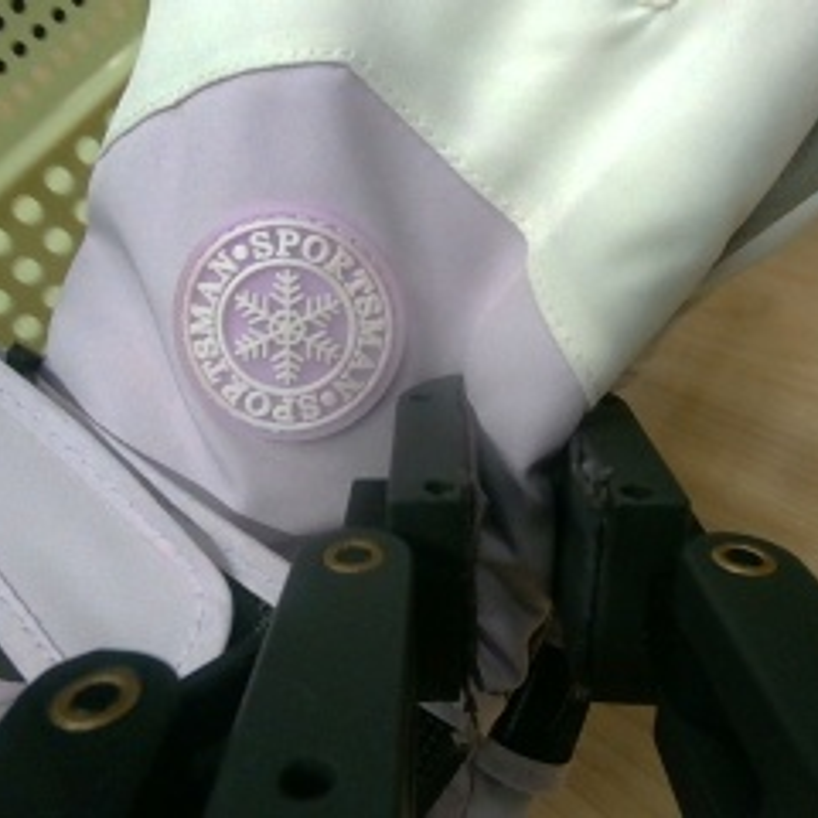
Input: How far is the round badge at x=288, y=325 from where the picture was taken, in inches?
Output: That's 3.7 in.
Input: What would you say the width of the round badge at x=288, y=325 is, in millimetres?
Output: Close to 29 mm.
